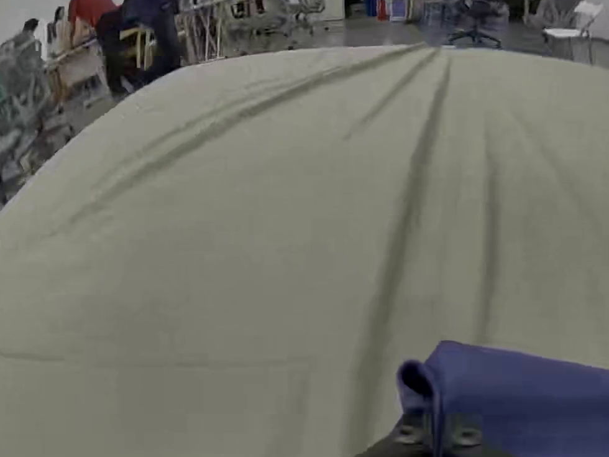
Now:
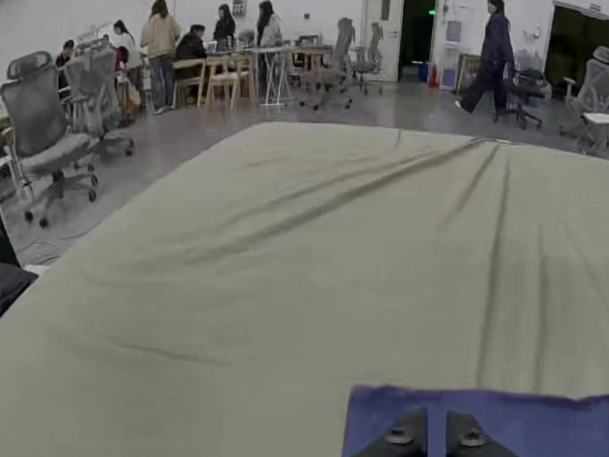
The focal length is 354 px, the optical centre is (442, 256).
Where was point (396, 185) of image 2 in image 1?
[305, 99]
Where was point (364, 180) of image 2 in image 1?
[267, 100]
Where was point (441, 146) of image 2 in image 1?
[367, 55]
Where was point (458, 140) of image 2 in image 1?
[390, 49]
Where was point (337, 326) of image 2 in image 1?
[184, 288]
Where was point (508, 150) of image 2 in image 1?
[451, 54]
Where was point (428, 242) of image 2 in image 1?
[329, 155]
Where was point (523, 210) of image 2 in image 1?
[466, 107]
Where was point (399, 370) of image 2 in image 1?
[255, 348]
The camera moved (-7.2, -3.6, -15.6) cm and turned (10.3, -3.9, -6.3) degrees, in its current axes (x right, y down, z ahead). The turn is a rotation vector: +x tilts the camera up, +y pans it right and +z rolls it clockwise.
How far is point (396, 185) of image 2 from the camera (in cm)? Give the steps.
Same point in image 1: (305, 99)
Lens distortion: too large to triangulate
Depth by eye ≈ 75.8 cm
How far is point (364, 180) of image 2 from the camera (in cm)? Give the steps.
Same point in image 1: (267, 100)
Lens distortion: too large to triangulate
Depth by eye ≈ 76.4 cm
